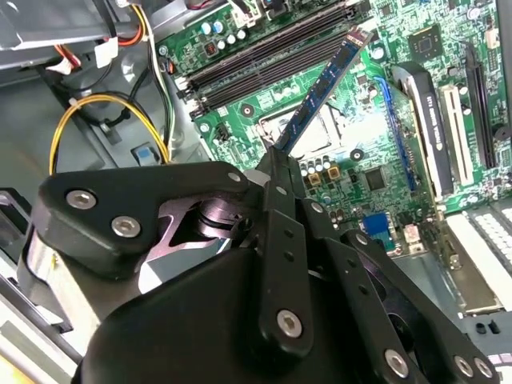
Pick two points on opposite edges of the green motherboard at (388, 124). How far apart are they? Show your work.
True size ~ 25.6 cm
Edge pixels: (200, 132), (506, 120)
Size in the image = sqrt((506 - 200)**2 + (132 - 120)**2) = 306 px
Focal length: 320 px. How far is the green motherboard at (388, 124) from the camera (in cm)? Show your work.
Depth = focal length * true size / size in the image = 320 * 25.6 / 306 = 26.8 cm
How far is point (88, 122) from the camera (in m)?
0.311
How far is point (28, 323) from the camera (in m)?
0.210
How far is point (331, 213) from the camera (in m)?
0.316
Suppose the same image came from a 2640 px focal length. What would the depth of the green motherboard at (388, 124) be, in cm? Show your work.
Depth = focal length * true size / size in the image = 2640 * 25.6 / 306 = 220.9 cm
